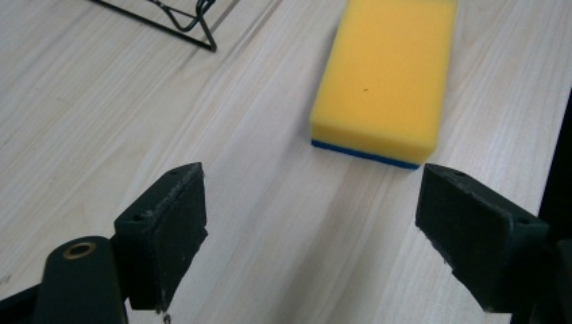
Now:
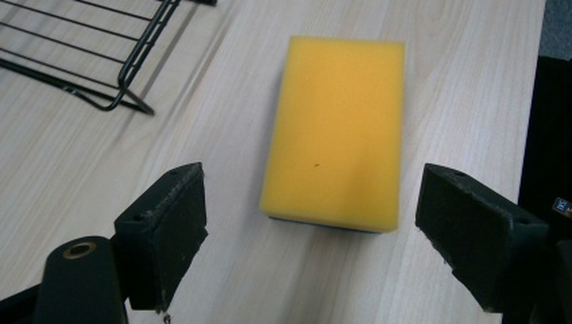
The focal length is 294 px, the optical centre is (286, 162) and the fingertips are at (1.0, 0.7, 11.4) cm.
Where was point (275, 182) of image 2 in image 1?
[327, 99]
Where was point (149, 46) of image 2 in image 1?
out of view
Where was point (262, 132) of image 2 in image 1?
[312, 74]
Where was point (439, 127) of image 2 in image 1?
[480, 87]
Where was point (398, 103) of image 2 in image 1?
[446, 48]
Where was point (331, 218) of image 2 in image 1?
[374, 133]
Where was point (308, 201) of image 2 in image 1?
[354, 117]
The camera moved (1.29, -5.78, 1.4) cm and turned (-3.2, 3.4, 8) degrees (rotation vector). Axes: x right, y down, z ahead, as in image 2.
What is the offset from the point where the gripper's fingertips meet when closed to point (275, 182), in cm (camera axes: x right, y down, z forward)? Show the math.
Same point in image 1: (327, 99)
Lens distortion: small
With the camera's turn undone = (327, 99) rotated by (3.2, -3.4, -8) degrees = (299, 78)
Parallax in y = 78 − 182 = -104 px
Pixels from centre = 78 − 162 = -84 px
Depth = (focal length × move down − pixels from centre × move ahead) / parallax = (294 × (-5.78) − (-84) × 1.4) / (-104) = (-1699.32 − (-117.6)) / (-104) = -1581.72 / (-104) = 15.2 cm
Right of the camera = (x − centre x) × depth / focal length = (275 − 286) × 15.2 / 294 = -0.6 cm
Down from the camera = (y − centre y) × depth / focal length = (182 − 162) × 15.2 / 294 = 1.0 cm
From the fingertips = (right, down, depth) − fingertips = (-0.6, 1.0, 15.2) − (1.0, 0.7, 11.4) = (-1.6, 0.3, 3.8) cm
Is that point where the fingertips would close? no
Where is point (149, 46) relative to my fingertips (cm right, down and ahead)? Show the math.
Same point in image 1: out of view, so can't triangulate
Depth ≈ 18.7 cm
Right of the camera = (x − centre x) × depth / focal length = (149 − 286) × 18.7 / 294 = -8.7 cm
Down from the camera = (y − centre y) × depth / focal length = (46 − 162) × 18.7 / 294 = -7.4 cm
From the fingertips = (right, down, depth) − fingertips = (-8.7, -7.4, 18.7) − (1.0, 0.7, 11.4) = (-9.7, -8.1, 7.3) cm
Is that point where the fingertips would close? no
